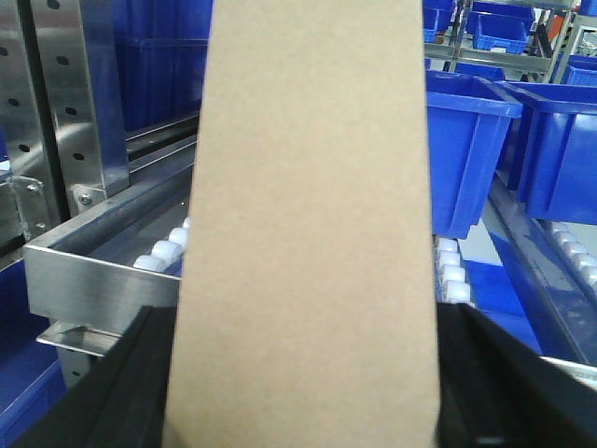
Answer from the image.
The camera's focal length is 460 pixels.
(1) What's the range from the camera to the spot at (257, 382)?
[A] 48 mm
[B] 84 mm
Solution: [B]
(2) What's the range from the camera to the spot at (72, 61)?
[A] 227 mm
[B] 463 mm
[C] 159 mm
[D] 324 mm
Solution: [B]
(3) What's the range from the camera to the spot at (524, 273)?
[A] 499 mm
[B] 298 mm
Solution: [A]
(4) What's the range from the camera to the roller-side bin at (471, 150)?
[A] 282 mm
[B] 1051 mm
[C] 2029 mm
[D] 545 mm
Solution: [D]
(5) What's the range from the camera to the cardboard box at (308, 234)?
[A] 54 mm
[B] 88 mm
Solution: [B]
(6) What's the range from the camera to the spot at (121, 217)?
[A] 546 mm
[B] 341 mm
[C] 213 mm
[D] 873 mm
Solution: [A]
